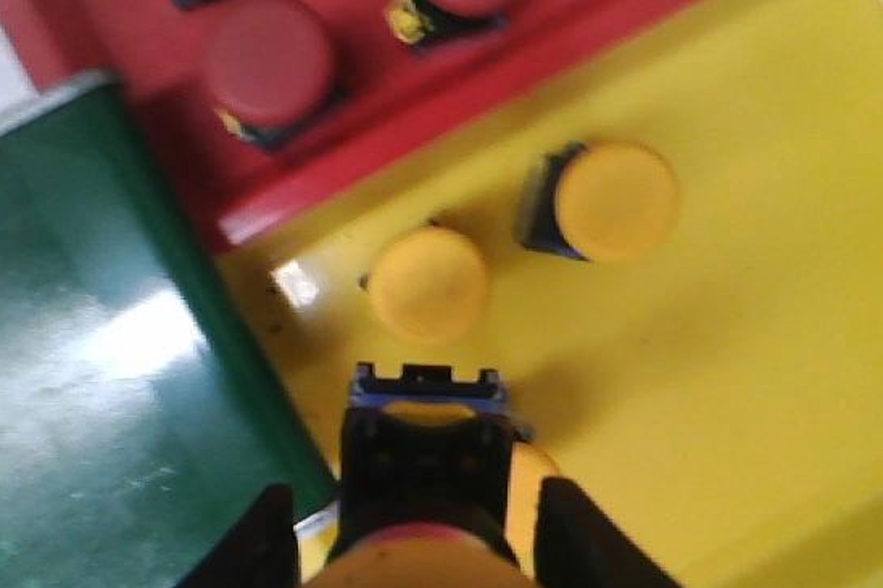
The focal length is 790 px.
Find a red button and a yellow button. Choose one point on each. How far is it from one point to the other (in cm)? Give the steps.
Red button: at (271, 55), depth ≈ 23.0 cm
Yellow button: at (616, 205), depth ≈ 24.6 cm
Offset across the image ≈ 11.1 cm
Depth offset = 24.6 − 23.0 = 1.6 cm
Straight-line distance = √(offset across the image² + depth offset²) = √(11.1² + 1.6²) = 11.2 cm
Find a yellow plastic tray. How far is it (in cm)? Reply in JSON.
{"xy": [733, 385], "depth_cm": 33.1}
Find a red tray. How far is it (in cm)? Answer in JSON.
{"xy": [74, 15], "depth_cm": 29.3}
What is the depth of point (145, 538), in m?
0.249
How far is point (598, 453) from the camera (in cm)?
33.1
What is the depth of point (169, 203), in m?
0.247
